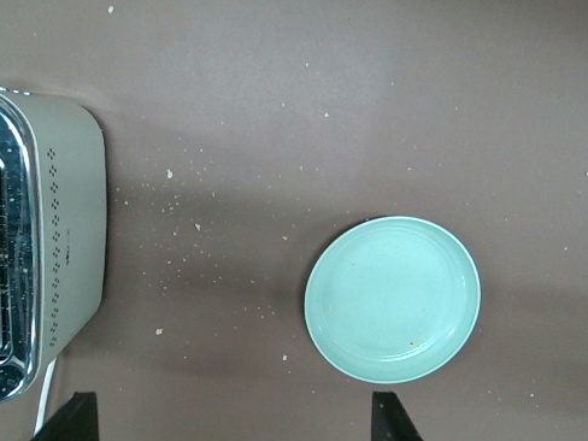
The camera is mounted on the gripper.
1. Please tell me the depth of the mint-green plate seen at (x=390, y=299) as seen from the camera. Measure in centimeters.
It's 54.7 cm away.
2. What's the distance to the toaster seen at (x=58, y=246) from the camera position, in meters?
I'd say 0.367 m.
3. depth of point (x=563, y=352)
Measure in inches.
It's about 23.0 in away.
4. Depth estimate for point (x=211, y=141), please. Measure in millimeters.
The camera is 502 mm from point (x=211, y=141).
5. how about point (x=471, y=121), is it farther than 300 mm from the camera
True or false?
true
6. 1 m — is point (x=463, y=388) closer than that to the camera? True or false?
true
